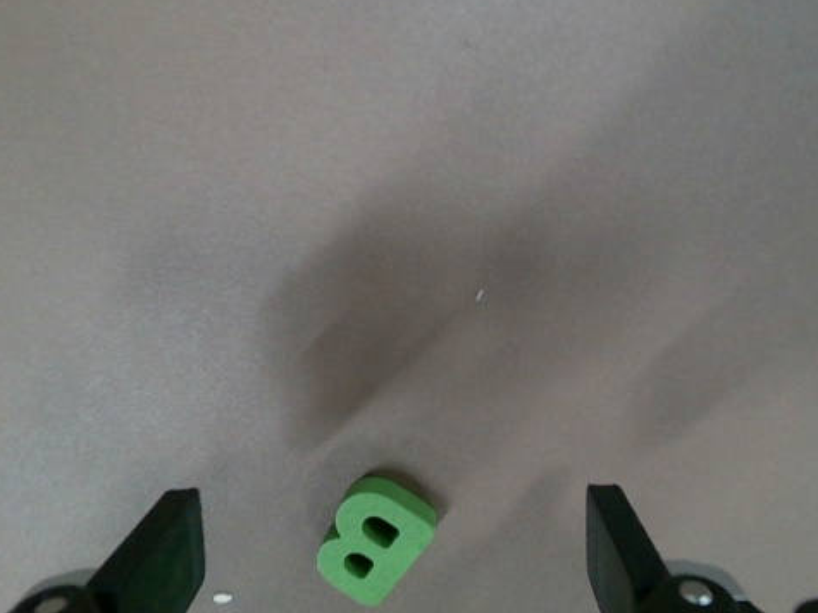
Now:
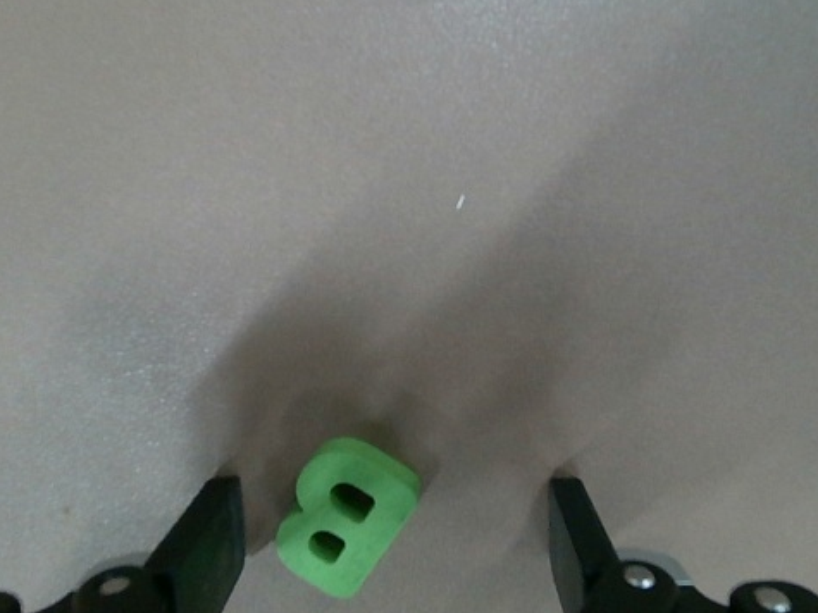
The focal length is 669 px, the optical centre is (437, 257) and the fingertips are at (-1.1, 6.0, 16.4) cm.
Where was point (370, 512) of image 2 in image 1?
[395, 540]
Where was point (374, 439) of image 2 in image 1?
[402, 479]
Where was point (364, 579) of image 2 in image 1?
[387, 592]
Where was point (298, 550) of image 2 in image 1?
[335, 566]
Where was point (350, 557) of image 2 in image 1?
[377, 574]
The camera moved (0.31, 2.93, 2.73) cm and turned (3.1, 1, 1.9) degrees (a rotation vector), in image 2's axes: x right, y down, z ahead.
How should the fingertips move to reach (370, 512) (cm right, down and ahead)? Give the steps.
In image 1: (395, 540)
Lens distortion: small
Without the rotation = (395, 540) rotated by (-3.1, -1, -1.9) degrees = (392, 586)
Parallax in y = 586 - 512 = 74 px
Pixels from centre = 586 - 257 = 329 px
Depth = (focal length * move down - pixels from centre * move ahead) / parallax = (669 * 2.93 - 329 * 2.73) / 74 = (1960.17 - 898.17) / 74 = 1062 / 74 = 14.4 cm
Right of the camera = (x - centre x) * depth / focal length = (370 - 437) * 14.4 / 669 = -1.4 cm
Down from the camera = (y - centre y) * depth / focal length = (512 - 257) * 14.4 / 669 = 5.5 cm
Offset = (right, down, depth) - fingertips = (-1.4, 5.5, 14.4) - (-1.1, 6.0, 16.4) = (-0.3, -0.5, -2.0) cm
If I closed now, would that point be between the fingertips? yes
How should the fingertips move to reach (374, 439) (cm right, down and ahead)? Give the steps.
In image 1: (402, 479)
Lens distortion: small
Without the rotation = (402, 479) rotated by (-3.1, -1, -1.9) degrees = (398, 521)
Parallax in y = 521 - 439 = 82 px
Pixels from centre = 521 - 257 = 264 px
Depth = (focal length * move down - pixels from centre * move ahead) / parallax = (669 * 2.93 - 264 * 2.73) / 82 = (1960.17 - 720.72) / 82 = 1239.45 / 82 = 15.1 cm
Right of the camera = (x - centre x) * depth / focal length = (374 - 437) * 15.1 / 669 = -1.4 cm
Down from the camera = (y - centre y) * depth / focal length = (439 - 257) * 15.1 / 669 = 4.1 cm
Offset = (right, down, depth) - fingertips = (-1.4, 4.1, 15.1) - (-1.1, 6.0, 16.4) = (-0.3, -1.9, -1.3) cm
If I closed now, would that point be between the fingertips? no
